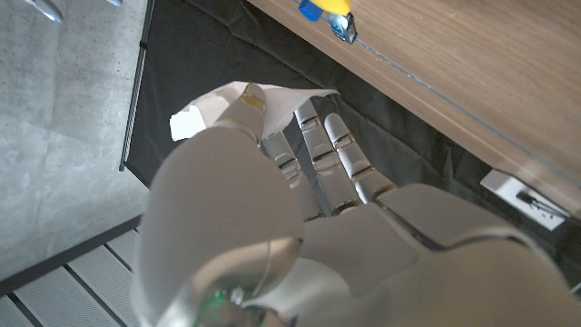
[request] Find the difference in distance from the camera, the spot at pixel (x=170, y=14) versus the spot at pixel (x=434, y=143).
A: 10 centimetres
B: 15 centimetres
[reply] B
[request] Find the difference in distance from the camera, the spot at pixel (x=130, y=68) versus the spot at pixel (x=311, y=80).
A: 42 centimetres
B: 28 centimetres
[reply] B
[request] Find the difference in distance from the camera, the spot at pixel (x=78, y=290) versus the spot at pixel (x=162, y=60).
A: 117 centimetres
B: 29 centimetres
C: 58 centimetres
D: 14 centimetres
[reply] B
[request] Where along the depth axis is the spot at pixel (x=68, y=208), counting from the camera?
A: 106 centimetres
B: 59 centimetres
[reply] A
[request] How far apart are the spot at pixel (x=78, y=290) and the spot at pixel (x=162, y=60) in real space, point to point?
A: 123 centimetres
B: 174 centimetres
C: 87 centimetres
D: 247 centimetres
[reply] A
